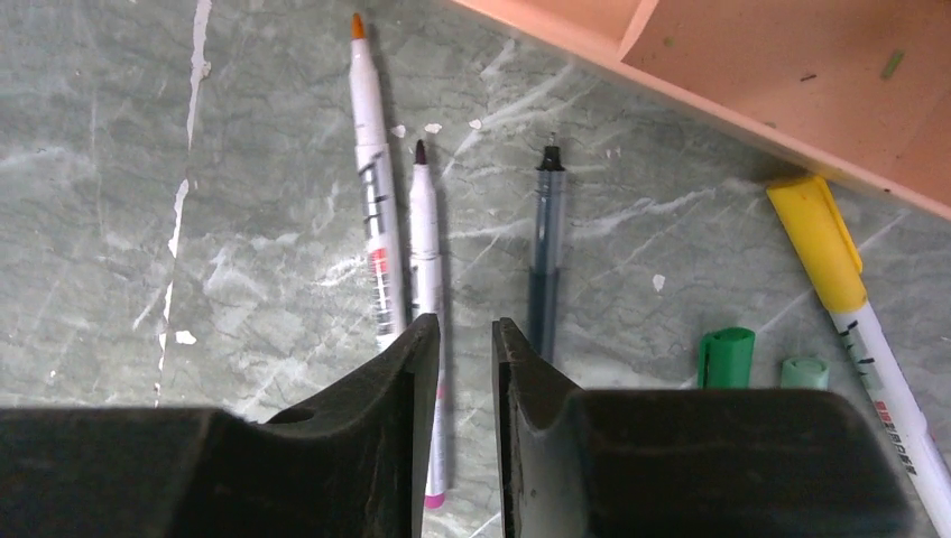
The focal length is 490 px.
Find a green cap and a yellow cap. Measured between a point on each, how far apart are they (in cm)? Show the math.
Green cap: at (725, 363), depth ≈ 14.7 cm
Yellow cap: at (801, 196), depth ≈ 12.7 cm
Difference in the image plane ≈ 4.9 cm
Depth difference = 14.7 - 12.7 = 2.0 cm
Total distance = √(difference in the image plane² + depth difference²) = √(4.9² + 2.0²) = 5.3 cm
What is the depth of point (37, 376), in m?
0.210
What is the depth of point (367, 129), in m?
0.149
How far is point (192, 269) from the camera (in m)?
0.179
